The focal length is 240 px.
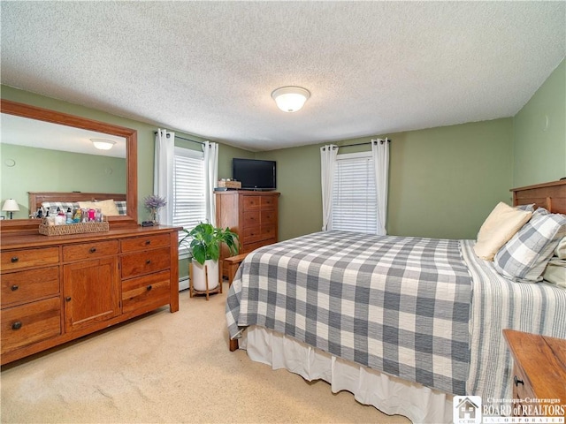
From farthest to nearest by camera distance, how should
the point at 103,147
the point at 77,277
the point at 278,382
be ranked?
the point at 103,147
the point at 77,277
the point at 278,382

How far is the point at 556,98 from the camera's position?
1.94 metres

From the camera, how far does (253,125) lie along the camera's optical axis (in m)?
3.35

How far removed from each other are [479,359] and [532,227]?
0.85 m

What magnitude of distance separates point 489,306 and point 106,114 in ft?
12.8

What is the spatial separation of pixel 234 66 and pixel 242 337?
225cm

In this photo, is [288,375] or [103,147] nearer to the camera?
[288,375]

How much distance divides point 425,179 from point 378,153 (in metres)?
0.77

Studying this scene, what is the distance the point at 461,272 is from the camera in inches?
58.3

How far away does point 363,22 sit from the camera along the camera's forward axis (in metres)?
1.41

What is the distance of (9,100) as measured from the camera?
2201 mm

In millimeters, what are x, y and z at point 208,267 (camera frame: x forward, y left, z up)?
(3320, 1019, -754)

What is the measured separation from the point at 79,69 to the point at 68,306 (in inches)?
77.4

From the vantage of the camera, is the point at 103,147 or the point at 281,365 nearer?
the point at 281,365

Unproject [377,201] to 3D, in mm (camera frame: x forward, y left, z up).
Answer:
(3803, -1471, 159)

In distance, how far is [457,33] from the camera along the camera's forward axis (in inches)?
59.2

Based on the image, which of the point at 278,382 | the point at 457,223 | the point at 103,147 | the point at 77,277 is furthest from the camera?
the point at 457,223

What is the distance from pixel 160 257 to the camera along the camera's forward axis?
2.75 m

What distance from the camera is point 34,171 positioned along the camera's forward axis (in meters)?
2.32

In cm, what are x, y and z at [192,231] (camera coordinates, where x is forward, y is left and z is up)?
(329, 123, -27)

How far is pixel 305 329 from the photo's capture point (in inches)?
68.3

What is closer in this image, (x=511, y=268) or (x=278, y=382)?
(x=511, y=268)

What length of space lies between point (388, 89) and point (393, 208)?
1991 mm
